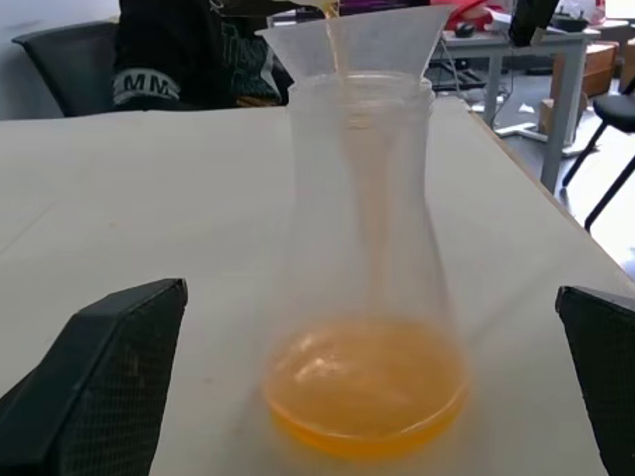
Please report the distance between the lens and the surface at (103, 457). Report lengths in centimeters.
6.5 cm
Of the surface at (543, 200) and the surface at (606, 342), which sits deeper in the scene?
the surface at (543, 200)
Which lies at the greater depth: the surface at (616, 424) or the surface at (552, 228)?
the surface at (552, 228)
